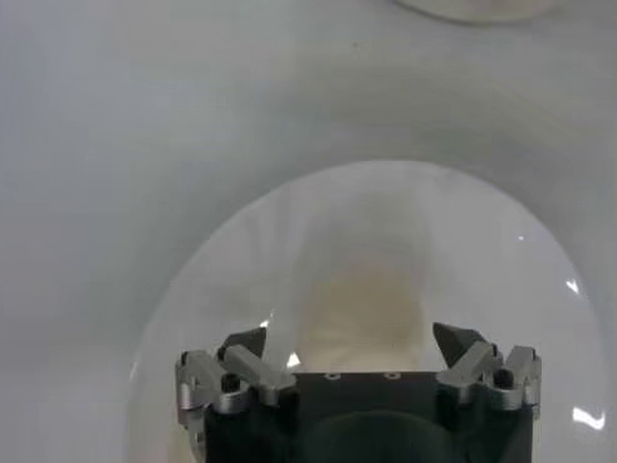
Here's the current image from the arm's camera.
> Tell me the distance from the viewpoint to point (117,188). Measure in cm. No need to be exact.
24 cm, roughly.
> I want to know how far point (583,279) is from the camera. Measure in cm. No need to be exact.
That's 29 cm.
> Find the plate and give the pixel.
(181,315)
